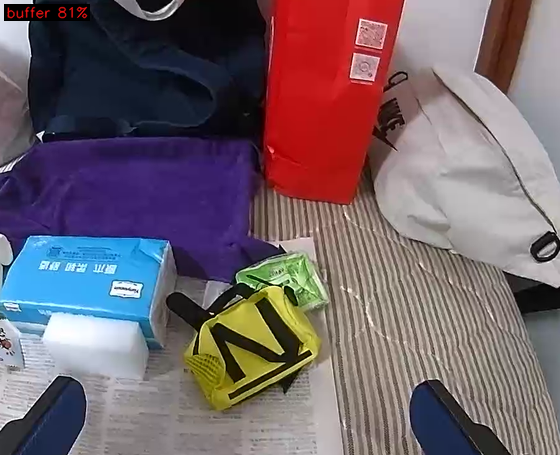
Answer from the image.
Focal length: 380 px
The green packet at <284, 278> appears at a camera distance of 34.3 cm.
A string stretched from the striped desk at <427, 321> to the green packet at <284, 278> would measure 15.5 cm.
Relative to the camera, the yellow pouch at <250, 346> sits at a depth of 29.7 cm.
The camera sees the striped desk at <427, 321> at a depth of 35.9 cm.
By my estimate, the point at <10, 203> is 40.9 cm from the camera.
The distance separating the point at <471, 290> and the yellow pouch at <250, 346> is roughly 26.8 cm.
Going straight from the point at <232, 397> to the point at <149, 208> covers 25.8 cm.
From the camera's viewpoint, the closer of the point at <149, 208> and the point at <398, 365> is the point at <398, 365>.
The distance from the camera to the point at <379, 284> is 39.0 cm.
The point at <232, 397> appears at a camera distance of 27.1 cm.
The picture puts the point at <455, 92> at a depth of 38.9 cm.
